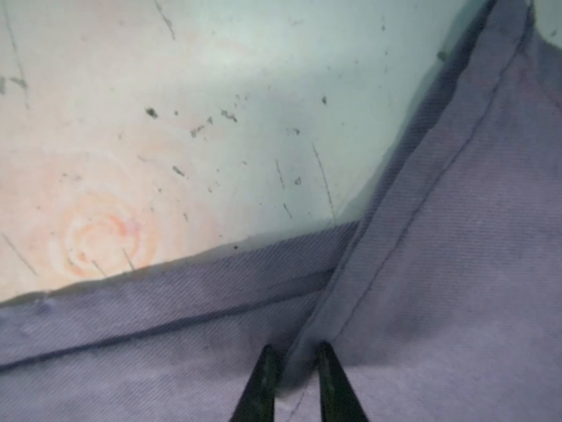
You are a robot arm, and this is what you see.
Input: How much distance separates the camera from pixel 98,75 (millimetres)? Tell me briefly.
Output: It's roughly 84 mm from the lens.
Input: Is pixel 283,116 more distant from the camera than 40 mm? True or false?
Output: true
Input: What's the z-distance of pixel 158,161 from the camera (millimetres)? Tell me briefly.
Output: It's about 89 mm away.
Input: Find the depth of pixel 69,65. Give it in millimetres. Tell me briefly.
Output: 84 mm, roughly.
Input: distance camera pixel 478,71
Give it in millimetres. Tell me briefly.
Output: 86 mm from the camera.
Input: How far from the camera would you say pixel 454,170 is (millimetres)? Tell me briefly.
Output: Around 90 mm.
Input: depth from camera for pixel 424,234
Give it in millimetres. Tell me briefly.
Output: It's about 91 mm away.
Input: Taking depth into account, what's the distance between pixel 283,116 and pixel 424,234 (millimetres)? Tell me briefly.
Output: 69 mm or so.
